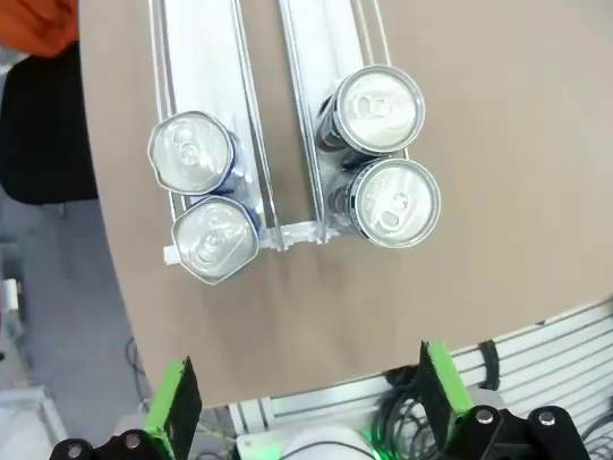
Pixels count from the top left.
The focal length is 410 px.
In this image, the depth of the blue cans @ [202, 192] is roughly 23.5 cm.
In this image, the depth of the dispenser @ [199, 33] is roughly 35.7 cm.
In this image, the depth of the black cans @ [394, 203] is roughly 24.0 cm.
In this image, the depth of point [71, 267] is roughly 126.2 cm.
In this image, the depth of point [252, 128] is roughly 36.9 cm.
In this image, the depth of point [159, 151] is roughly 23.0 cm.
